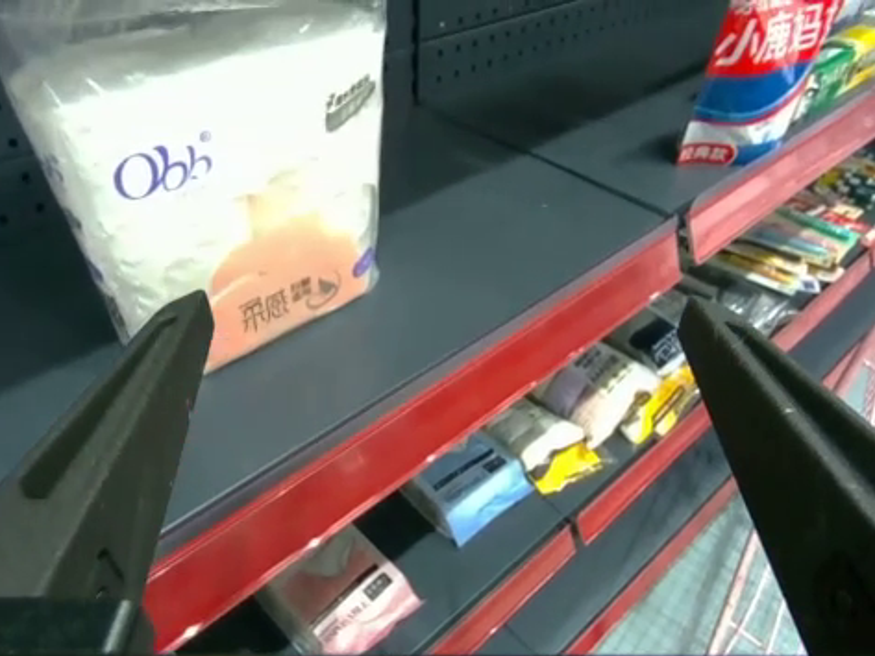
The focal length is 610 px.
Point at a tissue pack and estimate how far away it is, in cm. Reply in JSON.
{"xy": [211, 157], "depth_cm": 26.6}
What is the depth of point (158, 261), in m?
0.284
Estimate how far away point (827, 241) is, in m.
1.106
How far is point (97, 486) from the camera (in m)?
0.081
